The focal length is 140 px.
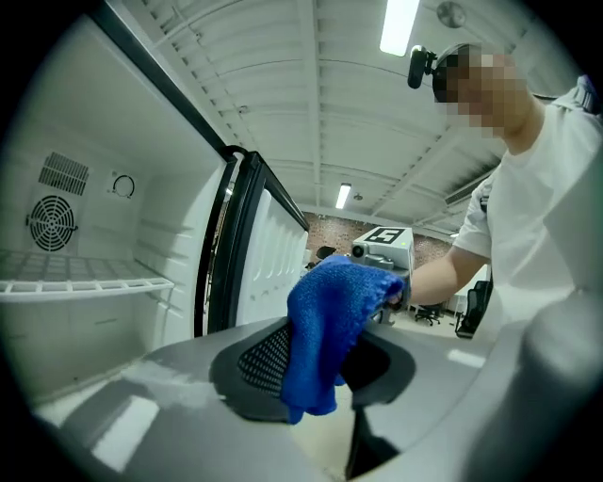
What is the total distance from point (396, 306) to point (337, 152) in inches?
102.47

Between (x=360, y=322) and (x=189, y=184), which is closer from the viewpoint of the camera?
(x=360, y=322)

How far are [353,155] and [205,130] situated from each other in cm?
259.3

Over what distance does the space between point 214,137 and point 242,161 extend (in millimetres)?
54

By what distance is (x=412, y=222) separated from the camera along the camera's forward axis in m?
3.61

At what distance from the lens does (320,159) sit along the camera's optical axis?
240.7cm

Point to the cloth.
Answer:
(330, 329)

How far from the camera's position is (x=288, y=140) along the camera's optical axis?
6.739 ft

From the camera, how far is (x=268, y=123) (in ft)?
5.65

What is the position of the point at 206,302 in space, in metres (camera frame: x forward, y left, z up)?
(0.174, 0.147, -0.084)

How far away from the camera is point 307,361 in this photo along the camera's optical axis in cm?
8.4

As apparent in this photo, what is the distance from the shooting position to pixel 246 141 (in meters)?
2.14

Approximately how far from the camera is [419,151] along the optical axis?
1.58m

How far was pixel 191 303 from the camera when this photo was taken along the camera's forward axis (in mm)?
164

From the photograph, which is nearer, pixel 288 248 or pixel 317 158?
pixel 288 248

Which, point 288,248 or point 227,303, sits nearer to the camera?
point 227,303

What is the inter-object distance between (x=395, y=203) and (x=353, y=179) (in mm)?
1317

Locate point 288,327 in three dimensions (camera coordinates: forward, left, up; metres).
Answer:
(0.094, 0.013, -0.059)
